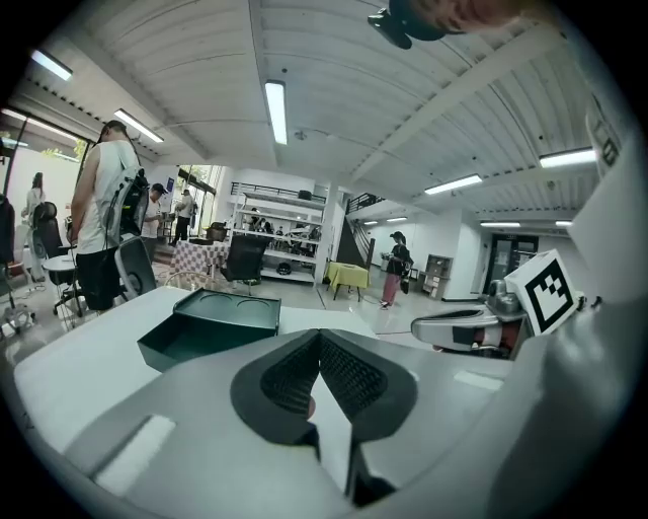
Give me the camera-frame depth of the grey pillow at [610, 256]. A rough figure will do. I can't tell, because I don't see any grey pillow.
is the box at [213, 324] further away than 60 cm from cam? No.
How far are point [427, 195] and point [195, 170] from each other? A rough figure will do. I get 705 cm.
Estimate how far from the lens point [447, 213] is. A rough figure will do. Roughly 378 cm.
